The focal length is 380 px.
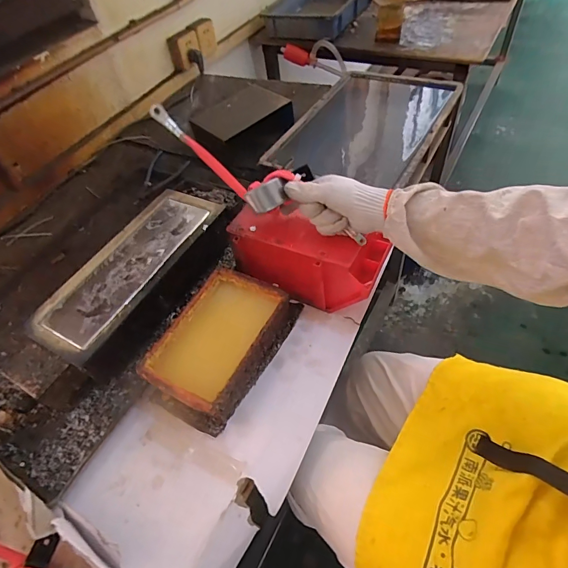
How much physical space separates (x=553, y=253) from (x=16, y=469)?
0.683m

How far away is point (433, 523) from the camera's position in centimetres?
42.0

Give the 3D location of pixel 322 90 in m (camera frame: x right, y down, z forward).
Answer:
(0.111, -0.561, 1.089)

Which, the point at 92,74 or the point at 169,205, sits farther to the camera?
the point at 92,74

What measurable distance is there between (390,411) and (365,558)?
0.683 feet

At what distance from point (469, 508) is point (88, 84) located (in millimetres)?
1192

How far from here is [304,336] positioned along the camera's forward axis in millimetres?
575

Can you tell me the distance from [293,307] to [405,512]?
30.3cm

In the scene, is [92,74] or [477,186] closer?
[92,74]

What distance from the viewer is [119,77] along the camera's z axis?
41.27 inches

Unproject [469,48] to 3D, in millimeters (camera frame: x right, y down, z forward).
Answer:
(585, -745, 1186)

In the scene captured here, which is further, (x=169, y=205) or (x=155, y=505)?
(x=169, y=205)

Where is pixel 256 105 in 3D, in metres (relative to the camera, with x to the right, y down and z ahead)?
(-0.068, -0.436, 0.917)

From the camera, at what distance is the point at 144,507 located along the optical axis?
17.99 inches

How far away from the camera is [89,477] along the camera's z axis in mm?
482

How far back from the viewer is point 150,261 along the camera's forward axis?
602 mm

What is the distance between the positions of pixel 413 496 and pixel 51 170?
1.055 m

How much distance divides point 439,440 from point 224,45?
1.397m

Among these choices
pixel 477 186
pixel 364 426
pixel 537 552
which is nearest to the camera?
pixel 537 552

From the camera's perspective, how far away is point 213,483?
0.463 meters

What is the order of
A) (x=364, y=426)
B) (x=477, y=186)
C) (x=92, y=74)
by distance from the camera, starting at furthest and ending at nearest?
(x=477, y=186) → (x=92, y=74) → (x=364, y=426)

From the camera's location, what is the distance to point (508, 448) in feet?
1.465

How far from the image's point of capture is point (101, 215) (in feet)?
2.704
